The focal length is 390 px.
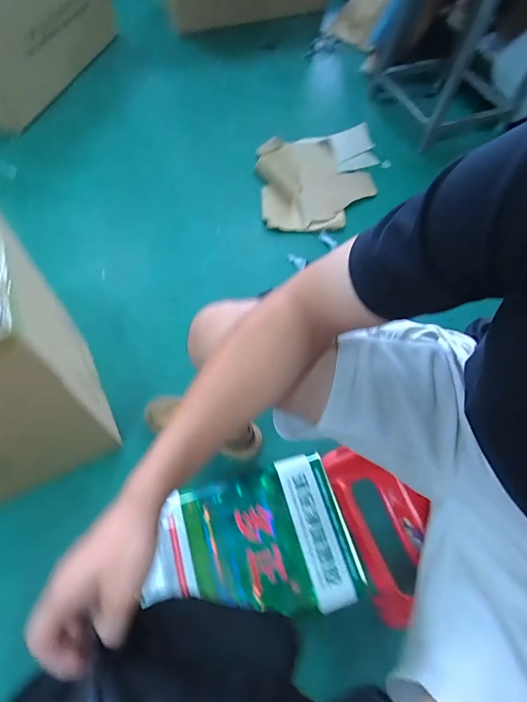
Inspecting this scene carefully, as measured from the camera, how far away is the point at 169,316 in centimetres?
120.3

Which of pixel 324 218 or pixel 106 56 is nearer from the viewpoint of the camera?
pixel 324 218

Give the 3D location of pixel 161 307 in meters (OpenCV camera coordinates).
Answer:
(-0.319, -0.136, 1.195)

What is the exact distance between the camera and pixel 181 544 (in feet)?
2.102

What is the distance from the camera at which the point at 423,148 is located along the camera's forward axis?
4.446 ft

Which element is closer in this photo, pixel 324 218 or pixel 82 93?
pixel 324 218

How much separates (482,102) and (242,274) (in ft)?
3.167

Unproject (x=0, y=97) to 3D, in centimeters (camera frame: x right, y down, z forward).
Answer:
(-112.6, -108.6, 157.9)

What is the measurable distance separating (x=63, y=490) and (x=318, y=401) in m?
0.682

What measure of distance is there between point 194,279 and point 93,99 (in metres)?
0.909

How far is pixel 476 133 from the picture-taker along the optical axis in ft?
4.357

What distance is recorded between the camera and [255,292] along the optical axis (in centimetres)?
119.1

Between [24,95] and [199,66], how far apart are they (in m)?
0.828

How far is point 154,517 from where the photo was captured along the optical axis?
33.5 cm

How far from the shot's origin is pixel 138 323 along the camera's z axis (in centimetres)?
117.9

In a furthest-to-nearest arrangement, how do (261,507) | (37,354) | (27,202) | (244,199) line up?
(27,202), (244,199), (261,507), (37,354)

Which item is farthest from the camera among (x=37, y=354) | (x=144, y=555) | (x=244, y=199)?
(x=244, y=199)

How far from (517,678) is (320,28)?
2.081 metres

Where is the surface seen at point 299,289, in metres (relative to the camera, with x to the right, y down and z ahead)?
(0.036, -0.062, 0.394)

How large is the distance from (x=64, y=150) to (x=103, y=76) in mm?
328

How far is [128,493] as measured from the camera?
0.337 meters

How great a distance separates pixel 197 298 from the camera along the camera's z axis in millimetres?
1192

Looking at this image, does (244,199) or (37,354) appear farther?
(244,199)
